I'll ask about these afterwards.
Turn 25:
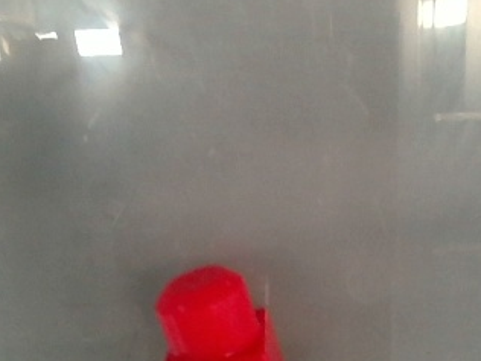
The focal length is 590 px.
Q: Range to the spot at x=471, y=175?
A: Approximately 0.175 meters.
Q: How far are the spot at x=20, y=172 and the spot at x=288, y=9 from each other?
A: Approximately 0.094 meters.
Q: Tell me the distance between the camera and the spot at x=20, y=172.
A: About 0.184 meters.
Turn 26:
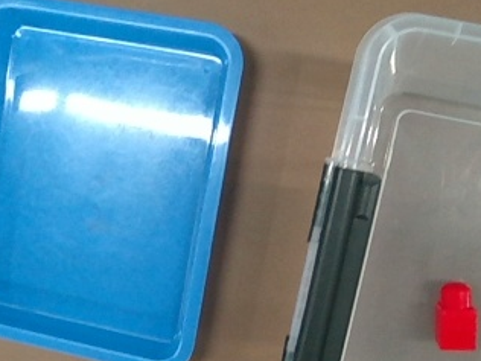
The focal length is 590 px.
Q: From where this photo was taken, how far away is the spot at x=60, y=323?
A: Depth: 0.598 meters.
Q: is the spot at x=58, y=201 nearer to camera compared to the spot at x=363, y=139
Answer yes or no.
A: No.
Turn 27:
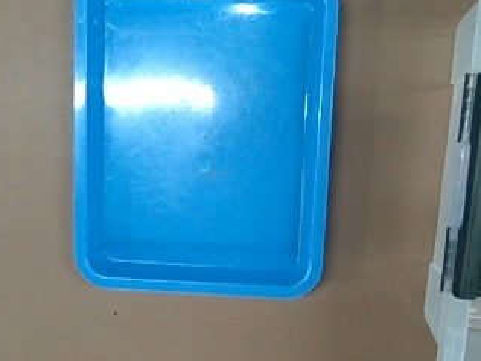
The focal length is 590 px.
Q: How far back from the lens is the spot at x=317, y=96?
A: The camera is 0.612 meters from the spot at x=317, y=96.
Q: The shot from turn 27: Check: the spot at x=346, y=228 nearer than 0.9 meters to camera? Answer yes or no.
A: Yes.
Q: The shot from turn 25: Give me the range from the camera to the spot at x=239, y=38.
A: About 0.172 meters from the camera.
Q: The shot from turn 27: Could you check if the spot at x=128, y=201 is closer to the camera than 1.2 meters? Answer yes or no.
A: Yes.
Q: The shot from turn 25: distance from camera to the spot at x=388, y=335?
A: 0.186 meters.
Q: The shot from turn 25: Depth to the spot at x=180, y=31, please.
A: That's 0.173 meters.
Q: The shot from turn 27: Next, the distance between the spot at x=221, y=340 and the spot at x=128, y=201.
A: Somewhere around 0.187 meters.
